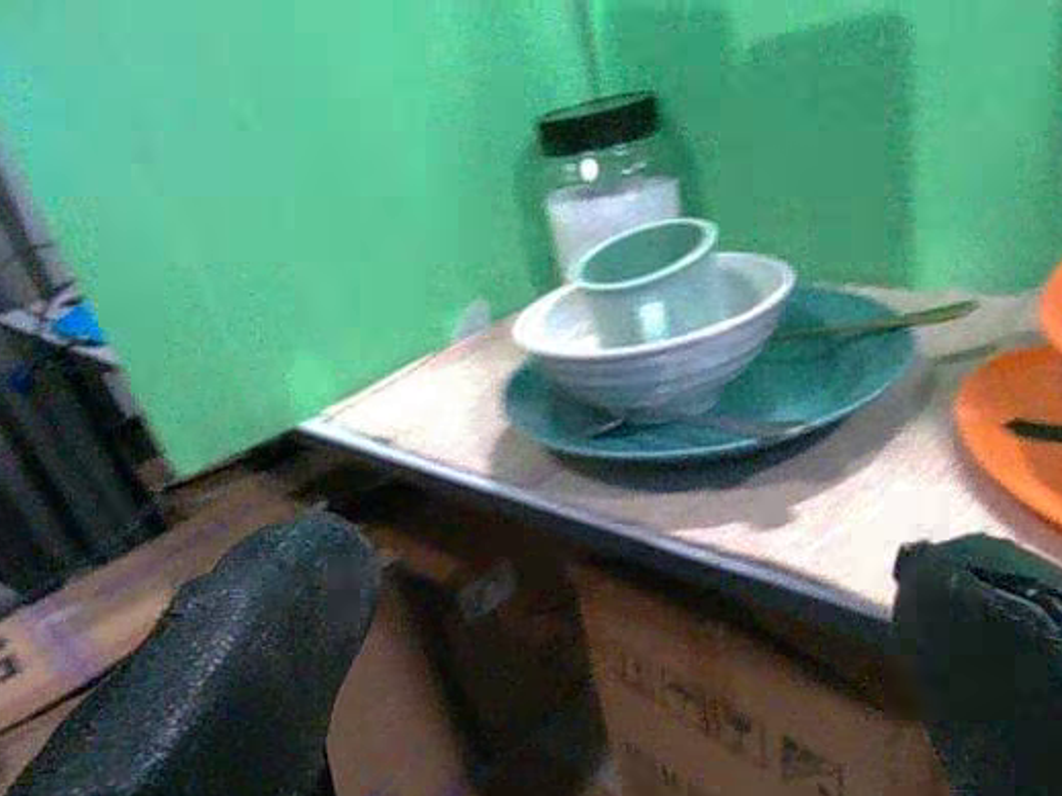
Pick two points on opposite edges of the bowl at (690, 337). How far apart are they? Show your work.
Physical size ≈ 12.2 cm
Edge pixels: (540, 370), (778, 319)
Size in pixels = √((778 - 540)² + (370 - 319)²) = 243 px
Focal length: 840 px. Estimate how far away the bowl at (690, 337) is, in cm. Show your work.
Distance = focal length × physical size / size in pixels = 840 × 12.2 / 243 = 42.2 cm
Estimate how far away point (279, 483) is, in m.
0.835
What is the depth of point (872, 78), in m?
0.514
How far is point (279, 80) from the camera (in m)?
0.531
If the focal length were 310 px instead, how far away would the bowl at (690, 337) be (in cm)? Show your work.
Distance = focal length × physical size / size in pixels = 310 × 12.2 / 243 = 15.6 cm
